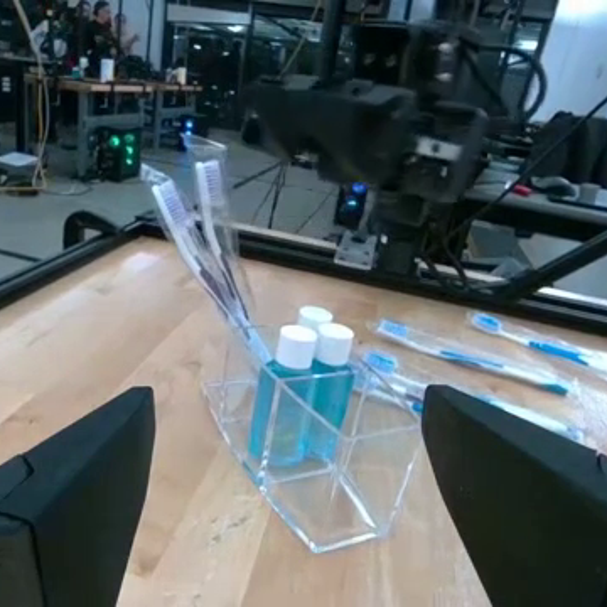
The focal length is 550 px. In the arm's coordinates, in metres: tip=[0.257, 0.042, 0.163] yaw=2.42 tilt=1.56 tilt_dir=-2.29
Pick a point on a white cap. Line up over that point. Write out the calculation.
White cap: pixel (295, 346)
Spot straight below the gripper: below the picture
Gap right in the picture ≈ 0.037 m
Gap up in the picture ≈ 0.211 m
Picture right, in the arm's axes = (cos(yaw), sin(yaw)) = (cos(2.42), sin(2.42)) = (-0.751, 0.661)
Picture up, in the arm's axes = (-sin(yaw), cos(yaw)) = (-0.661, -0.751)
Move = gap right × picture right + gap up × picture up = 0.037 × (-0.751, 0.661) + 0.211 × (-0.661, -0.751) = (-0.167, -0.134) m
Goal = tip + move = (0.257, 0.042) + (-0.167, -0.134) = (0.090, -0.092) m
Length of the move = √((-0.167)² + (-0.134)²) = 0.214 m
Lined up before the move (within 0.02 m)? 0.214 ≥ 0.02, so no
